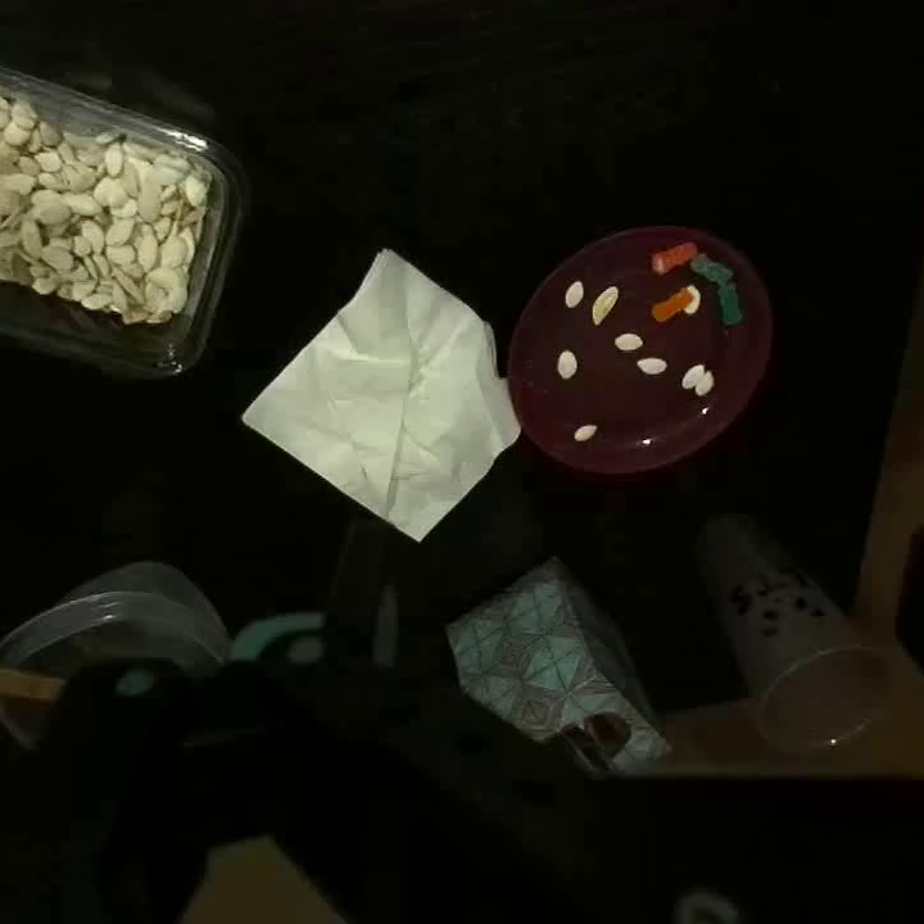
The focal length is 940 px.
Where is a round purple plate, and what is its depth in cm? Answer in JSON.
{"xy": [657, 421], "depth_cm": 67.2}
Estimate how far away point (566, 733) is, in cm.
67.1
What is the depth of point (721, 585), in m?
0.712
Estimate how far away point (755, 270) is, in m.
0.634
